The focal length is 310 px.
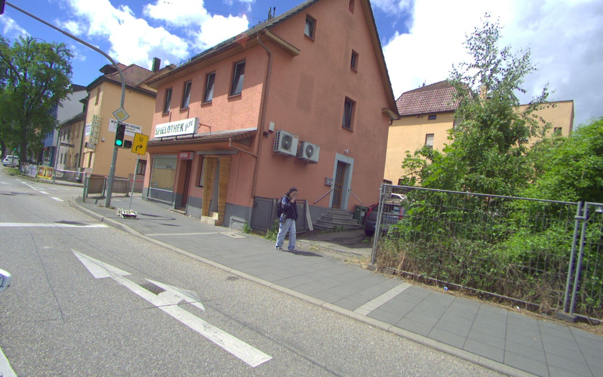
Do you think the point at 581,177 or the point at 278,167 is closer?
the point at 581,177

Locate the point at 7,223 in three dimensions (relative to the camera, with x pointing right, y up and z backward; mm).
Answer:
(-6939, -608, -7270)

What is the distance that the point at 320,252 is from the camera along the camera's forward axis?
28.0 feet

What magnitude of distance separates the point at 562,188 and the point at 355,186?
922 centimetres

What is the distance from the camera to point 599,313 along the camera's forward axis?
511cm

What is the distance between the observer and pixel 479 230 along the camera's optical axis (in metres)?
7.43

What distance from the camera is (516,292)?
227 inches

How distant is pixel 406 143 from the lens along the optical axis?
33852 millimetres

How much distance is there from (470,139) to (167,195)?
13.2m

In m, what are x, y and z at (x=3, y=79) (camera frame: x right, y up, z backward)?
(-29.60, 11.25, -30.70)

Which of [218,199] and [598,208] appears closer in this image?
[598,208]

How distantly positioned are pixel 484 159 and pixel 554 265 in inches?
124

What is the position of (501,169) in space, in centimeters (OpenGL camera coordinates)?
(504, 67, -785)

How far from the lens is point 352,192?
14865mm

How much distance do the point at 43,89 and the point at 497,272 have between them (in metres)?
37.8

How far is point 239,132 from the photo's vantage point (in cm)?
1091

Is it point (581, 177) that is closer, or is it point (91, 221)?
point (581, 177)

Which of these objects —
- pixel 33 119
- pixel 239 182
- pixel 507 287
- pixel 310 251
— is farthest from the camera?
pixel 33 119

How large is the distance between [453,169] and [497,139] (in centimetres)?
209

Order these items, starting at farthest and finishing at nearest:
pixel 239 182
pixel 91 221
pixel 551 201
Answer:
pixel 239 182, pixel 91 221, pixel 551 201

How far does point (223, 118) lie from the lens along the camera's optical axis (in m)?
12.3

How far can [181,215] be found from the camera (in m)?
13.5

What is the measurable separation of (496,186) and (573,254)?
238 cm
